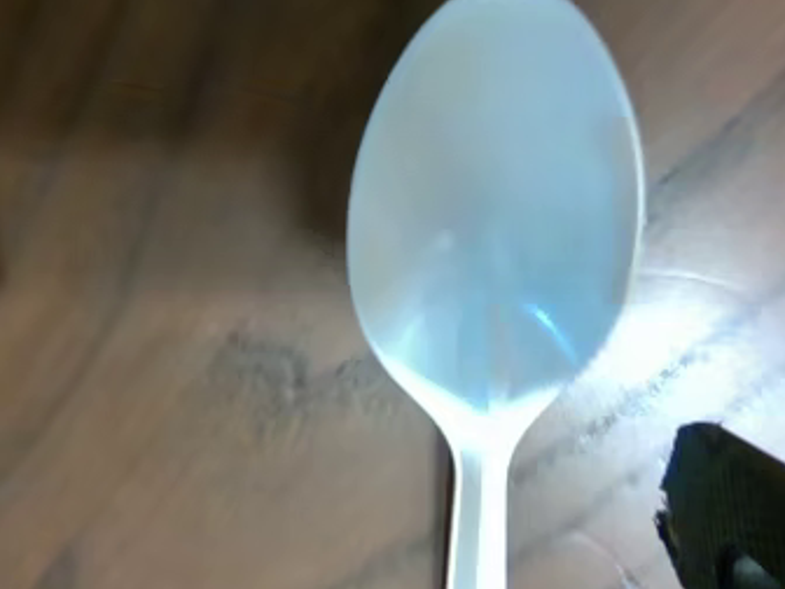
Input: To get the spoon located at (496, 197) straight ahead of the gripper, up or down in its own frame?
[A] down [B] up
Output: B
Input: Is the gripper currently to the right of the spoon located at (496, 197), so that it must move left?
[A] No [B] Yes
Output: A
